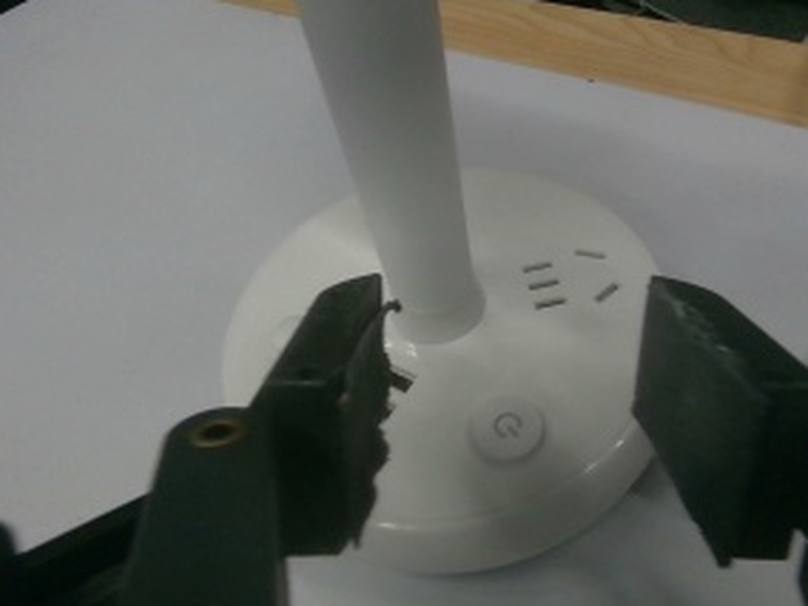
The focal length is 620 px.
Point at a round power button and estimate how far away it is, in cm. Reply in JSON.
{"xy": [505, 428], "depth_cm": 13.4}
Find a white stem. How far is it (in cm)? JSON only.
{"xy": [399, 123], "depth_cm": 10.9}
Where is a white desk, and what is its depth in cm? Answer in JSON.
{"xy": [32, 209], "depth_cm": 26.3}
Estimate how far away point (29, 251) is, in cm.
24.5
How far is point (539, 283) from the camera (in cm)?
15.9
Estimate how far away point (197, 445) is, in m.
0.066
